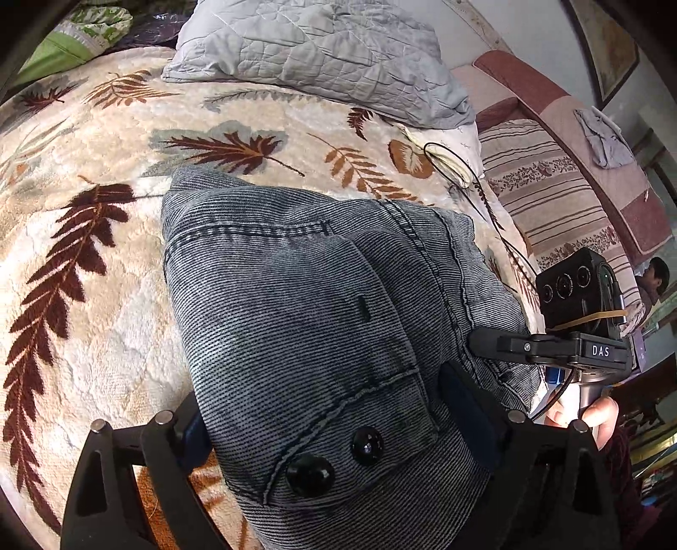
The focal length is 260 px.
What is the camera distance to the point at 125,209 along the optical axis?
0.398 ft

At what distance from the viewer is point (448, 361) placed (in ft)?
0.358

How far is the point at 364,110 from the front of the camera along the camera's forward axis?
41.6 cm

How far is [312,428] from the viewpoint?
7.8cm

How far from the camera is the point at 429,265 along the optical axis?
0.454ft

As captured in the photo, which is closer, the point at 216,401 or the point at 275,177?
the point at 216,401

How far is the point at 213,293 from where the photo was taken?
8.6cm

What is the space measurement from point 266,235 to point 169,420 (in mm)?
86

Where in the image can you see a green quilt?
(75, 37)

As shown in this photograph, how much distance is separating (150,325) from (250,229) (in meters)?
0.071

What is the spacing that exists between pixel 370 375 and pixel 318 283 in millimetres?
42

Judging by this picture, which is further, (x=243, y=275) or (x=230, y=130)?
(x=230, y=130)

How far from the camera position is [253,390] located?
77 mm

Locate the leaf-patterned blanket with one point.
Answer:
(85, 262)

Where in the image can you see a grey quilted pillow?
[320,55]

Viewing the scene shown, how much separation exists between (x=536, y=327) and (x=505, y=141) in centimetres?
61.8

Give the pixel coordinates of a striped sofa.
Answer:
[559,191]

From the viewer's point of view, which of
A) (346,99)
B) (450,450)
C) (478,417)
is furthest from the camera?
(346,99)

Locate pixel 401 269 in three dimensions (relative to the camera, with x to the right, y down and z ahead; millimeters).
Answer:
(33, -11, 129)

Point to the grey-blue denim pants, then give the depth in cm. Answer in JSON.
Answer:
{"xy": [304, 304], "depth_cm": 9.9}

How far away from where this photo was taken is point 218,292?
87mm

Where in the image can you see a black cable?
(470,169)

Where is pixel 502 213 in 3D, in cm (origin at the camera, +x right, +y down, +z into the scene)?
(40.0, -18.8, 51.5)
